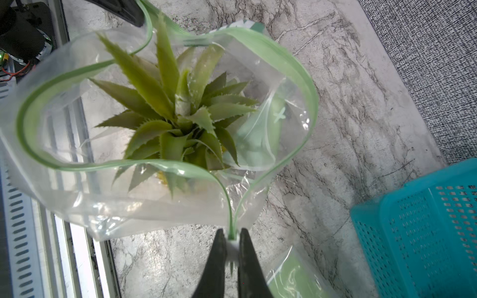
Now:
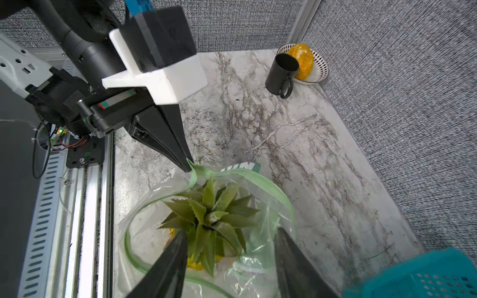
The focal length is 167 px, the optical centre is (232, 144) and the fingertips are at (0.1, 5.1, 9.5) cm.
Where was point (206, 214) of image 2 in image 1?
[171, 107]
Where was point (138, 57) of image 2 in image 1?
out of view
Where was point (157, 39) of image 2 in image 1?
out of view
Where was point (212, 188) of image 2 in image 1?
[170, 50]
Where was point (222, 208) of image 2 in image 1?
[198, 97]
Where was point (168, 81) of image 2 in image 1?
out of view
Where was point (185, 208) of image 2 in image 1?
[136, 98]
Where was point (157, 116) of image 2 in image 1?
out of view
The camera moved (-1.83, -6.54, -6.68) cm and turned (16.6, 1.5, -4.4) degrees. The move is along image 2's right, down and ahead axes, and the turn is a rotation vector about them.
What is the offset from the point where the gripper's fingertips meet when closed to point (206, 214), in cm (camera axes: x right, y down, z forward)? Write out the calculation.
Match in image 1: (171, 107)
Lens distortion: small, but non-square pixels can throw off triangulation
Depth ≈ 17.5 cm
Right of the camera ≈ -2.8 cm
Down from the camera ≈ 6.8 cm
Offset = (right, down, depth) - fingertips = (-2.8, 6.8, 17.5) - (0.1, 5.1, 9.5) = (-2.9, 1.7, 8.0) cm
If I closed now, would that point be between the fingertips? no
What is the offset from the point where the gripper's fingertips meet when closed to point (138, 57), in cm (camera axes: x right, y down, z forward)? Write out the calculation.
Match in image 1: out of view, so can't triangulate
Depth ≈ 10.3 cm
Right of the camera ≈ -5.8 cm
Down from the camera ≈ -5.0 cm
Offset = (right, down, depth) - fingertips = (-5.8, -5.0, 10.3) - (0.1, 5.1, 9.5) = (-5.9, -10.1, 0.8) cm
If I closed now, would that point be between the fingertips? no
